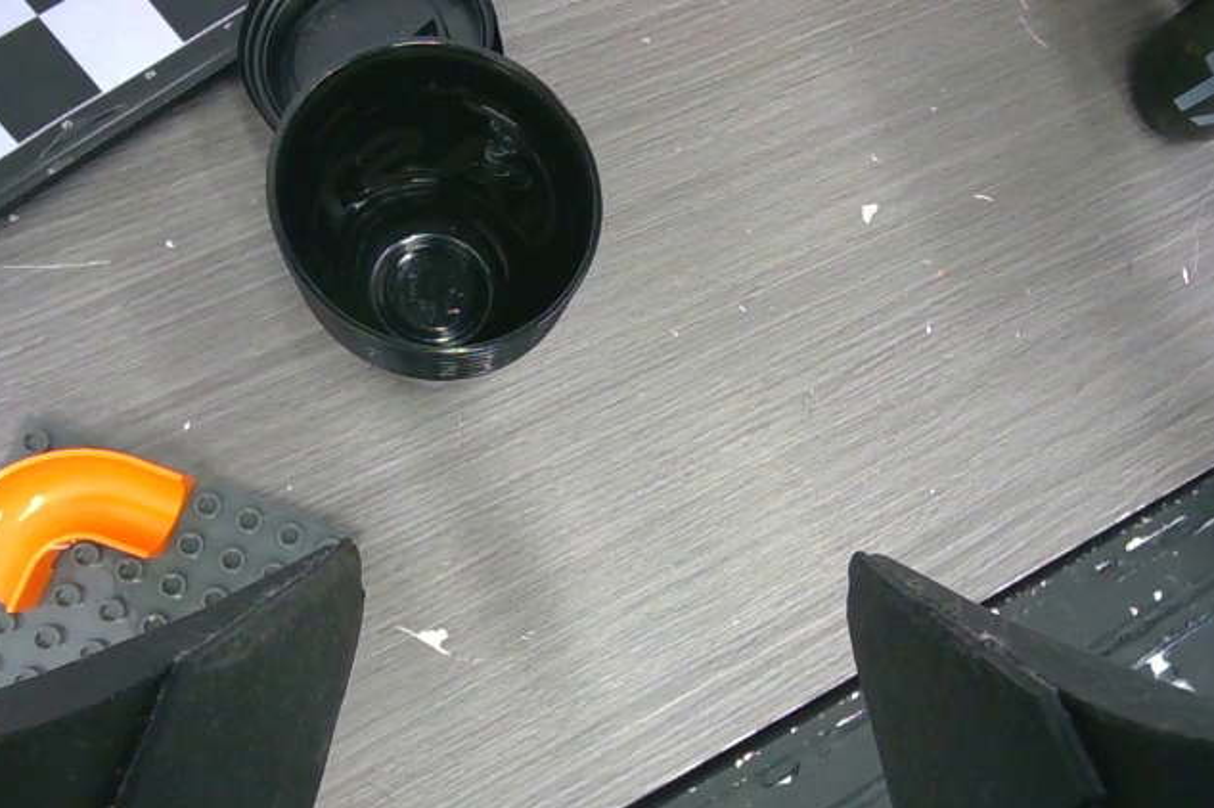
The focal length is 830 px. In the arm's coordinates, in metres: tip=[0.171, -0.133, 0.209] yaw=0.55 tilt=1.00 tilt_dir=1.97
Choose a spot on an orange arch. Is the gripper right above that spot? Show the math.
Orange arch: at (71, 496)
Spot straight below the gripper: (502, 560)
Error right in the picture ≈ -0.153 m
Error up in the picture ≈ 0.022 m
Picture right, in the arm's axes = (cos(yaw), sin(yaw)) = (cos(0.55), sin(0.55)) = (0.853, 0.523)
Picture up, in the arm's axes = (-sin(yaw), cos(yaw)) = (-0.523, 0.853)
Move = error right · picture right + error up · picture up = -0.153 · (0.853, 0.523) + 0.022 · (-0.523, 0.853) = (-0.142, -0.061) m
Target = tip + move = (0.171, -0.133) + (-0.142, -0.061) = (0.029, -0.194) m
Length of the move = √((-0.142)² + (-0.061)²) = 0.155 m
Lined up (within 0.02 m)? 0.155 ≥ 0.02, so no
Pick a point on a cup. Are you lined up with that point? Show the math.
Cup: at (433, 177)
Spot straight below the gripper: (502, 560)
Error right in the picture ≈ -0.032 m
Error up in the picture ≈ 0.130 m
Picture right, in the arm's axes = (cos(yaw), sin(yaw)) = (cos(0.55), sin(0.55)) = (0.853, 0.523)
Picture up, in the arm's axes = (-sin(yaw), cos(yaw)) = (-0.523, 0.853)
Move = error right · picture right + error up · picture up = -0.032 · (0.853, 0.523) + 0.130 · (-0.523, 0.853) = (-0.095, 0.094) m
Target = tip + move = (0.171, -0.133) + (-0.095, 0.094) = (0.076, -0.039) m
Length of the move = √((-0.095)² + 0.094²) = 0.134 m
Lined up (within 0.02 m)? 0.134 ≥ 0.02, so no
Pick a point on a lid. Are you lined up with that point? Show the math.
Lid: at (274, 67)
Spot straight below the gripper: (502, 560)
Error right in the picture ≈ -0.089 m
Error up in the picture ≈ 0.176 m
Picture right, in the arm's axes = (cos(yaw), sin(yaw)) = (cos(0.55), sin(0.55)) = (0.853, 0.523)
Picture up, in the arm's axes = (-sin(yaw), cos(yaw)) = (-0.523, 0.853)
Move = error right · picture right + error up · picture up = -0.089 · (0.853, 0.523) + 0.176 · (-0.523, 0.853) = (-0.168, 0.104) m
Target = tip + move = (0.171, -0.133) + (-0.168, 0.104) = (0.003, -0.029) m
Length of the move = √((-0.168)² + 0.104²) = 0.198 m
Lined up (within 0.02 m)? 0.198 ≥ 0.02, so no
